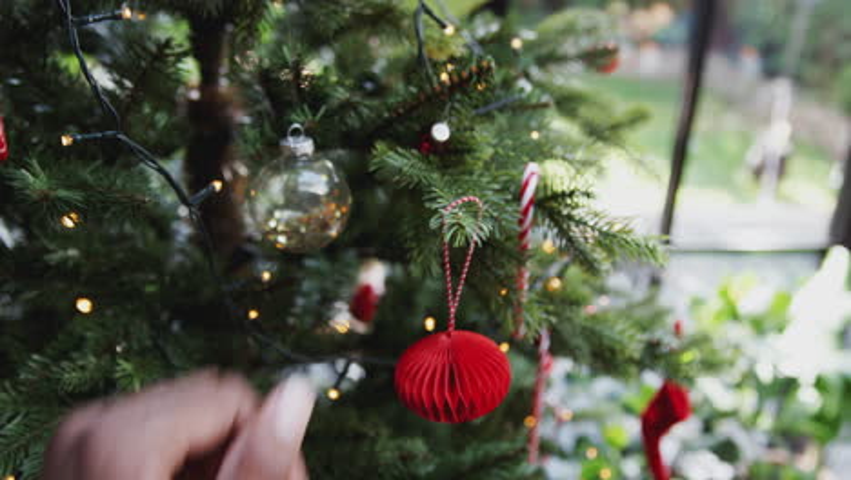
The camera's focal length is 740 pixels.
> how far away is the striped candy cane located at x=524, y=240 from the red ornament located at x=453, y=360
[centimetres] Just the number.
9.9
> Please identify which of the striped candy cane located at x=524, y=240 and point x=213, y=393 is nearest the camera.
point x=213, y=393
> For this image, determine the depth of the red ornament located at x=453, y=360. [centimetres] Just the number.
44.5
> which is nearer, point x=179, y=400 or point x=570, y=342
point x=179, y=400
> Point x=131, y=339 — depth? [centimetres] Just the number.
52.2
> dist point x=179, y=400 to point x=131, y=339? [centimetres] Just the number.
20.5
